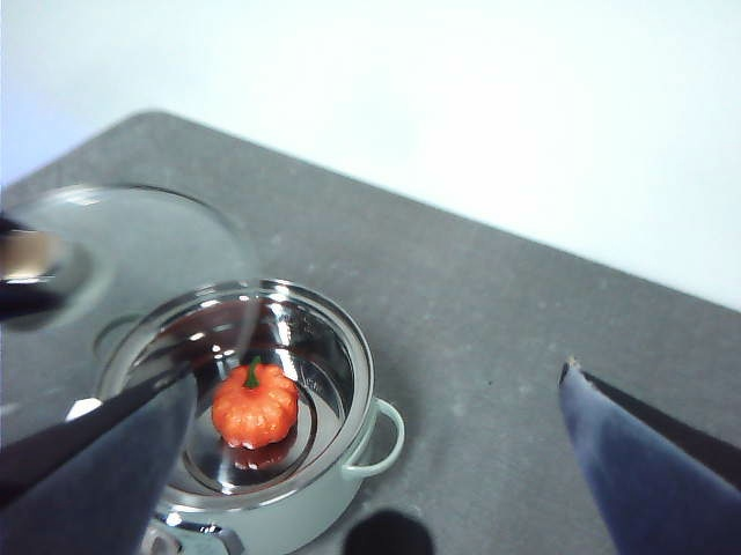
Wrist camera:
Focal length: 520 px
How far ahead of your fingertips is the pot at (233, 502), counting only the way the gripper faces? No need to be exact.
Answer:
7 inches.
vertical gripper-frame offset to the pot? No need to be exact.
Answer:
9 inches down.
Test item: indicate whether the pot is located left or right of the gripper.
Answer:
Left.
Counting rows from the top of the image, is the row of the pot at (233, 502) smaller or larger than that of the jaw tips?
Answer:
Larger.
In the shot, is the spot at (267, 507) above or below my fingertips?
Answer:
Below.
